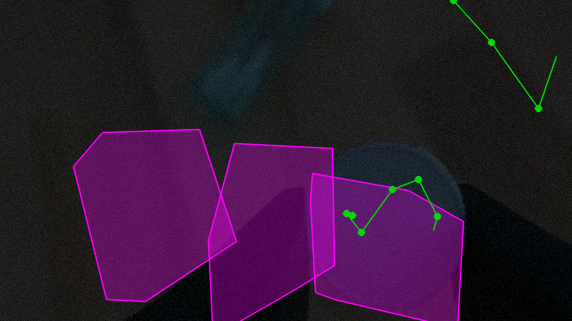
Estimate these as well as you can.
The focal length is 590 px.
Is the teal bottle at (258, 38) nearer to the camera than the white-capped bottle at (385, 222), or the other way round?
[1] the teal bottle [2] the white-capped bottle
2
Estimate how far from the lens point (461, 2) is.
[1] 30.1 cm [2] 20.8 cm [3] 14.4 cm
2
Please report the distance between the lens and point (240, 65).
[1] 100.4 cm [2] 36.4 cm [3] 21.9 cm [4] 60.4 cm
3
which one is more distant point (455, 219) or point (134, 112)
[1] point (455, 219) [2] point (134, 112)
2
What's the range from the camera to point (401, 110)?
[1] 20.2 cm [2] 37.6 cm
1
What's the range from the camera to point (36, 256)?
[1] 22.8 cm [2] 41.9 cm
1
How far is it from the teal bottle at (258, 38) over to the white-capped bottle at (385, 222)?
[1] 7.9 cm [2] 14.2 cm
2
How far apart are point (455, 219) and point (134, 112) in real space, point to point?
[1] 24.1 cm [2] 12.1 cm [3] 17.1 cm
3
